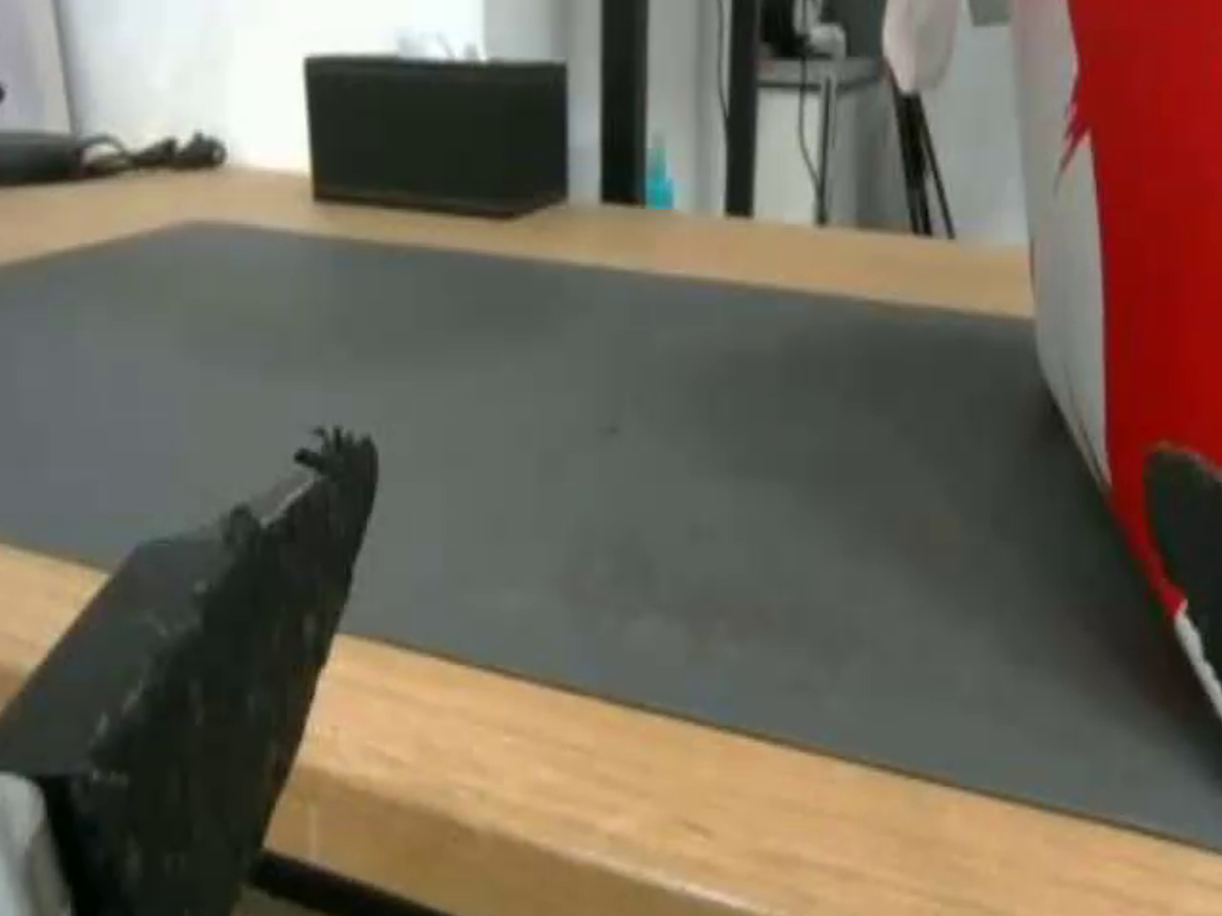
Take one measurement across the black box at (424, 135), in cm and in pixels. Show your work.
Actual size ≈ 23.0 cm
Endpoints: (308, 132), (566, 140)
Apparent size = sqrt((566 - 308)^2 + (140 - 132)^2) = 258 px
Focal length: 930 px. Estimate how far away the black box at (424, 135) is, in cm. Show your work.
Distance from the camera = focal length * actual size / apparent size = 930 * 23.0 / 258 = 82.9 cm
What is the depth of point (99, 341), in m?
0.494
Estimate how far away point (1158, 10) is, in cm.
22.9
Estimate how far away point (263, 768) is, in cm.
9.4
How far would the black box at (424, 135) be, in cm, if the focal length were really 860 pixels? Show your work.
Distance from the camera = focal length * actual size / apparent size = 860 * 23.0 / 258 = 76.7 cm
